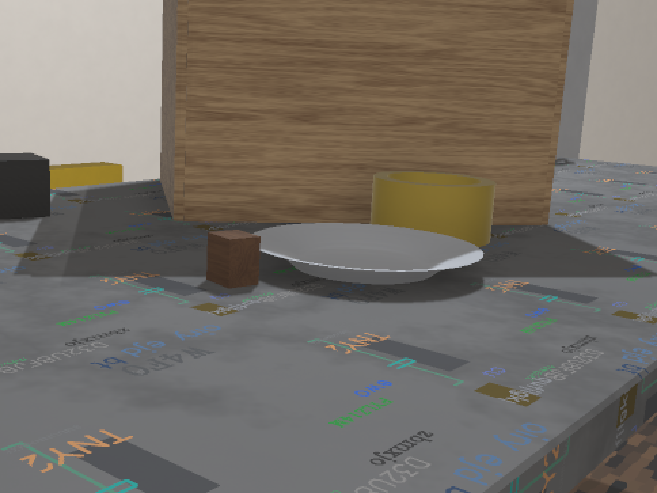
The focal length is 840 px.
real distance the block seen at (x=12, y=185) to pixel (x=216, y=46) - 0.202 metres
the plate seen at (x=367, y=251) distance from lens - 0.611 metres
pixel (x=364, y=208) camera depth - 0.746 metres
